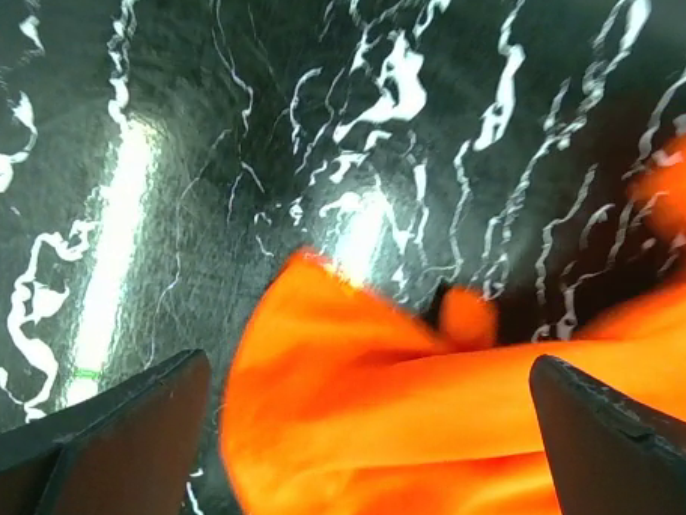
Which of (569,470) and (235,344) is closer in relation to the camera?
(569,470)

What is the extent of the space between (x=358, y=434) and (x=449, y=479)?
61 millimetres

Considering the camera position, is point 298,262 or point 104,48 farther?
point 298,262

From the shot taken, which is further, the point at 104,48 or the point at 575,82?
the point at 575,82

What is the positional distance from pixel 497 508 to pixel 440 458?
53 millimetres

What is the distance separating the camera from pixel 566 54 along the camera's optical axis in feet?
0.982

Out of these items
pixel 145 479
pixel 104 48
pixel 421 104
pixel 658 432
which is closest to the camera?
pixel 658 432

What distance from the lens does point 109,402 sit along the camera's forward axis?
0.105 metres

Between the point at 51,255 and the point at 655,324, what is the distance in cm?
30.8

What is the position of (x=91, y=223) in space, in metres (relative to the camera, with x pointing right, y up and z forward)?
(-0.116, 0.015, 0.279)

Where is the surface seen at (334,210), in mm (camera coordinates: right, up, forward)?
(-4, 23, 297)

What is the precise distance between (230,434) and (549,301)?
19.2cm

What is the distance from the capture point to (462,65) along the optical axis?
0.291 metres

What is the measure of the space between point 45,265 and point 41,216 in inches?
0.91

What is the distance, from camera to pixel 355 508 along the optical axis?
1.014 feet

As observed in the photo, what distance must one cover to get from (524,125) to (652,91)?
0.251ft

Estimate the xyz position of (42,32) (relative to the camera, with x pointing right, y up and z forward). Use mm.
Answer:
(-126, 94, 258)

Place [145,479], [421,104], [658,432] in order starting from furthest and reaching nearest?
[421,104] → [145,479] → [658,432]

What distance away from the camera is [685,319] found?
1.016ft

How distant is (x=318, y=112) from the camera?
28.5 cm

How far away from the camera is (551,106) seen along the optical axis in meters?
0.304

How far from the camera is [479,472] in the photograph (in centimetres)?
29.8

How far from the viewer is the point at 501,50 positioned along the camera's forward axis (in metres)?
0.293
